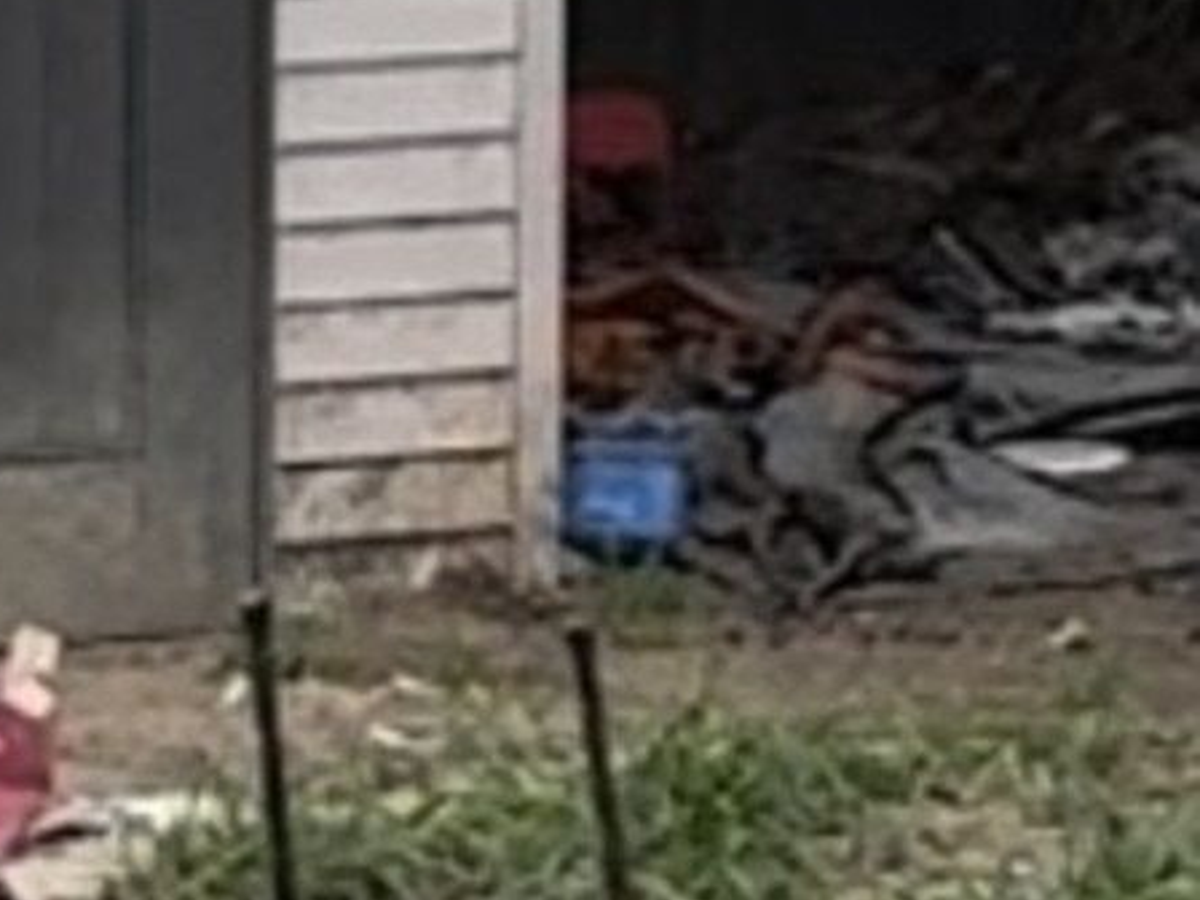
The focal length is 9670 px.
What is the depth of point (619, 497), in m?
12.211
